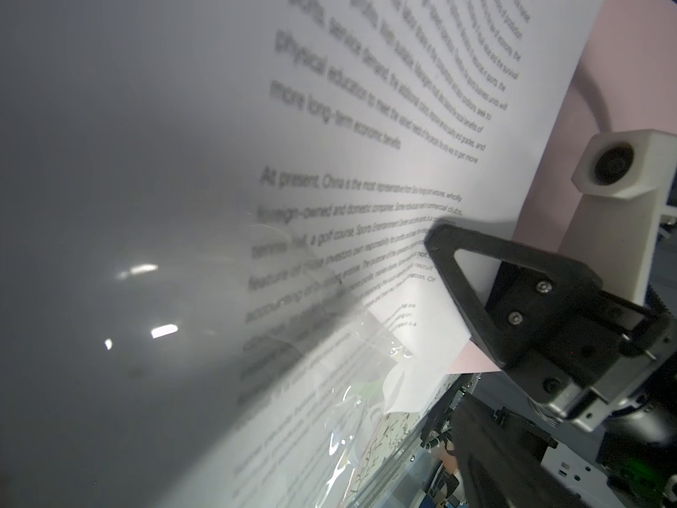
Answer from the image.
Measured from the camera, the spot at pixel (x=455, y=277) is 157 mm away.
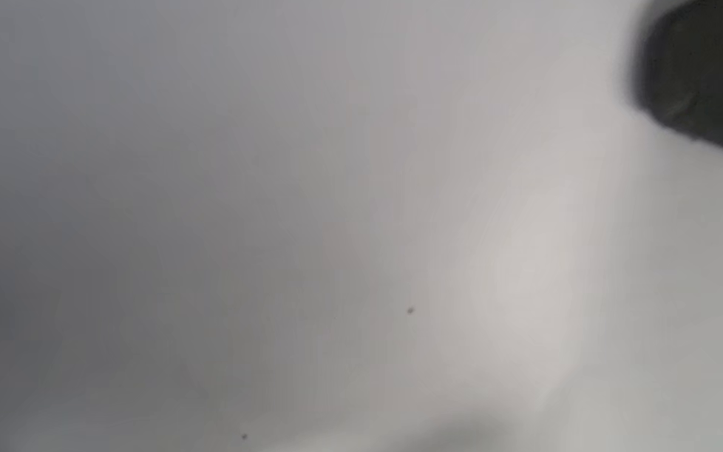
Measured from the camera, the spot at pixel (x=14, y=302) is 79 mm away.
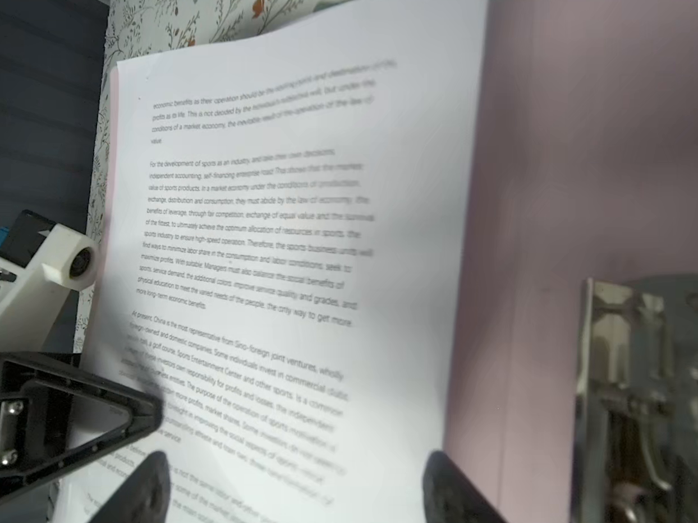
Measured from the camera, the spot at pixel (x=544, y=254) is 148 mm away.
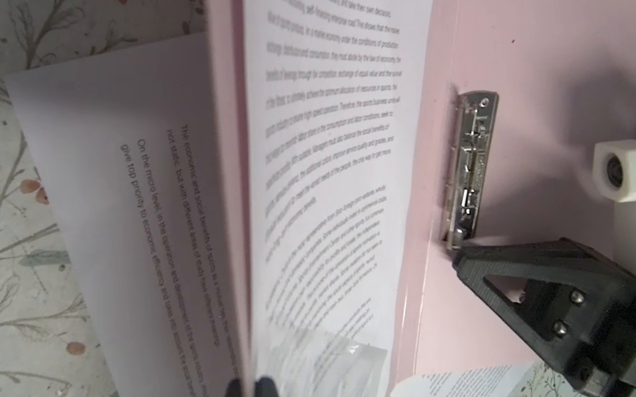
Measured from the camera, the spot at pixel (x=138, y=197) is 159 mm away.
